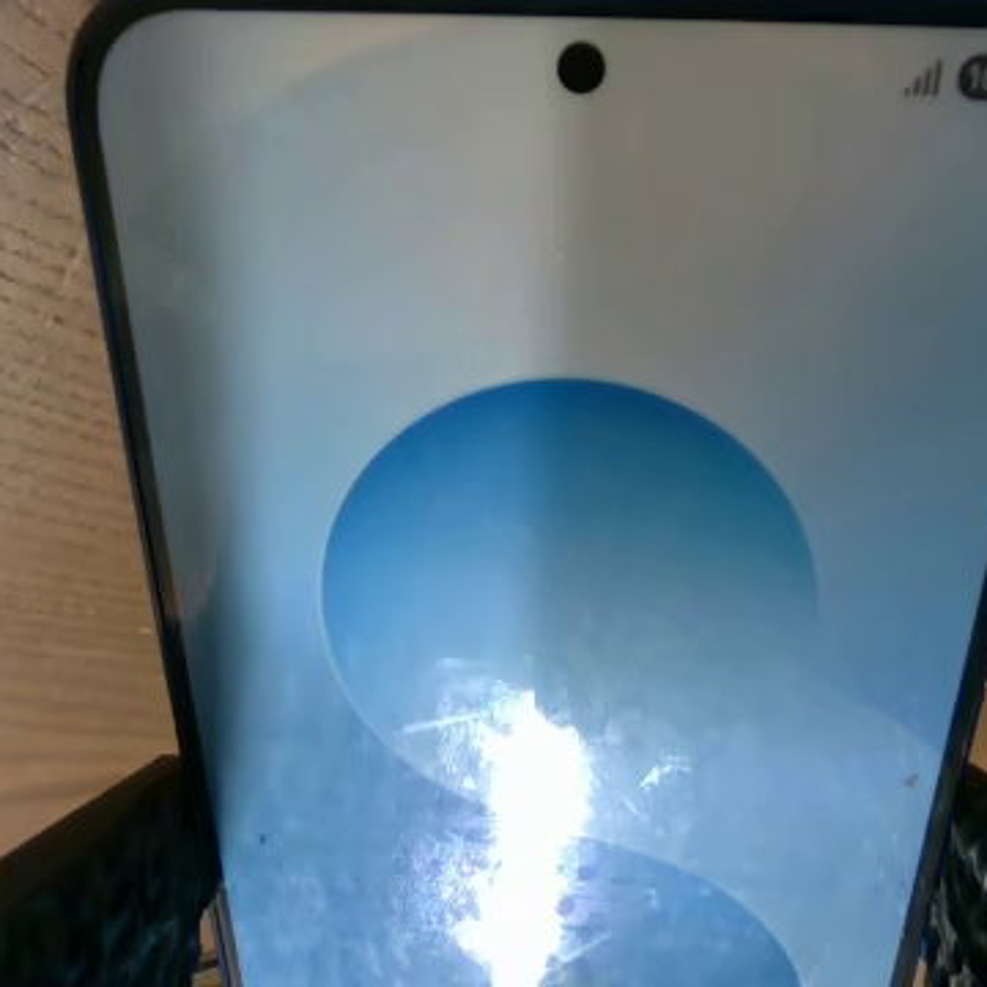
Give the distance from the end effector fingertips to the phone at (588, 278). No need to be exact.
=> 2 inches.
